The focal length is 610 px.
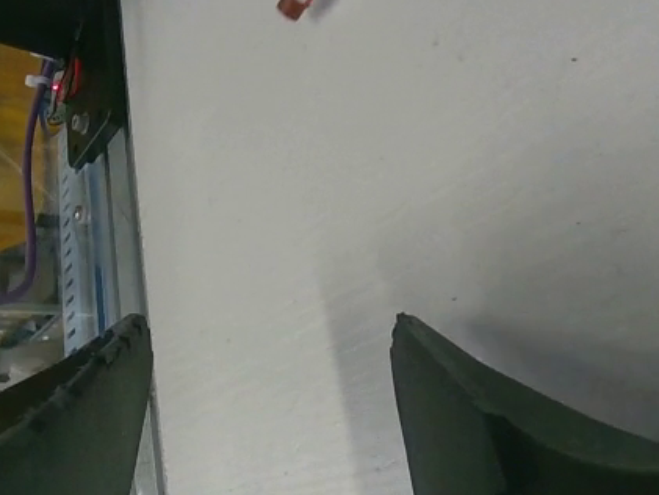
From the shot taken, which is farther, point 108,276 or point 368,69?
point 108,276

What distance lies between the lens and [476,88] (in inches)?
6.38

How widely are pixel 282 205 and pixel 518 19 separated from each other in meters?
0.098

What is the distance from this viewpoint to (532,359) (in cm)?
14.2

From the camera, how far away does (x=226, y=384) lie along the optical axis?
23.2 centimetres

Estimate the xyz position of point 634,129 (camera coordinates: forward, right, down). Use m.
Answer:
(0.132, 0.063, -0.024)

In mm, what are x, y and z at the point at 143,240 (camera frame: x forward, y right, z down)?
(300, -94, -4)

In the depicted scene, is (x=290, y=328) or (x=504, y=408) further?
(x=290, y=328)

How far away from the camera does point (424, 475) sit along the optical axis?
0.385 feet

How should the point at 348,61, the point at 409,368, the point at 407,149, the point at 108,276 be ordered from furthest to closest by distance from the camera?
the point at 108,276 → the point at 348,61 → the point at 407,149 → the point at 409,368

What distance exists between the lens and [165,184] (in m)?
0.288

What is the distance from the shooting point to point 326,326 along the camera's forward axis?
0.195 m

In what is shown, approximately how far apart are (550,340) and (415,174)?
59 millimetres

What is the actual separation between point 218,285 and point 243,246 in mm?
22

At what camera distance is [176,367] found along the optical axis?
263mm

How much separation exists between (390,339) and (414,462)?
52mm

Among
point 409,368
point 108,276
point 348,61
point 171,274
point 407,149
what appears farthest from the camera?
point 108,276

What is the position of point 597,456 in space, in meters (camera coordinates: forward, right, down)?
(0.068, 0.029, 0.023)

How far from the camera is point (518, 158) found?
0.151 metres

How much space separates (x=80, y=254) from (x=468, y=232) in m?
0.280

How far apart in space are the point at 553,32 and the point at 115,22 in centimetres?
28.5

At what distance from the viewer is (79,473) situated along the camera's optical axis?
3.56 inches

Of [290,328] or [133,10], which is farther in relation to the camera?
[133,10]
